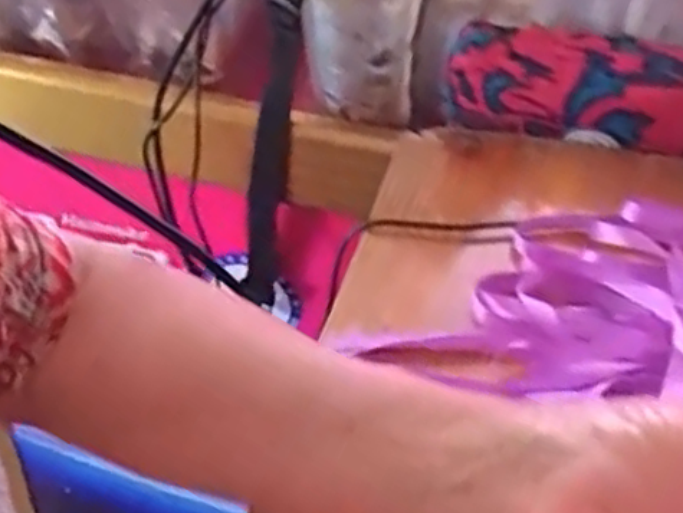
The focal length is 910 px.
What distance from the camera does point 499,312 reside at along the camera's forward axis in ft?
1.383

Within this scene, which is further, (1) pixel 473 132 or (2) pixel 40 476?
(2) pixel 40 476

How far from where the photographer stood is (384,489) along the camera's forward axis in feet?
0.903

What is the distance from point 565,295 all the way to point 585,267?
16 mm

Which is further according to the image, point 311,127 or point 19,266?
point 311,127

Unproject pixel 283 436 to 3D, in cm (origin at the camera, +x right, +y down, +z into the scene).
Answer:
(-1.9, 5.8, 29.5)

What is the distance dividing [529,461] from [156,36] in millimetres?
521

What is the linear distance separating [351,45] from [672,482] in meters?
0.459

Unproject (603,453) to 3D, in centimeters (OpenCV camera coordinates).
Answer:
(7.1, 5.3, 24.6)

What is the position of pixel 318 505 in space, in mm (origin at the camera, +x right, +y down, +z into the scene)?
(-7, 79, 289)

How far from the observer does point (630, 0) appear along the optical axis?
0.573m

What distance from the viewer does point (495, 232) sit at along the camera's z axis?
0.485 metres

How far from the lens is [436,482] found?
0.270 metres

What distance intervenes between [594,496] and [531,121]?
353mm

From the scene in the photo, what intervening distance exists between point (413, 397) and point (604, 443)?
0.205ft

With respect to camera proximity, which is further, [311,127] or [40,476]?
[40,476]

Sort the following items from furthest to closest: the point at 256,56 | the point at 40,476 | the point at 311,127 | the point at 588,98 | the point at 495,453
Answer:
the point at 40,476
the point at 256,56
the point at 311,127
the point at 588,98
the point at 495,453

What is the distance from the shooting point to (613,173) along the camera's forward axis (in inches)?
21.91

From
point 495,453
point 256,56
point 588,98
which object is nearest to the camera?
point 495,453

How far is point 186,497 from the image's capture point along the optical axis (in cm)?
97.5

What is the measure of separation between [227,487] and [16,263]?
10.6cm

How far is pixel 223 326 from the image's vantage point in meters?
0.333

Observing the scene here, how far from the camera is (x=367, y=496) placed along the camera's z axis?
0.277m
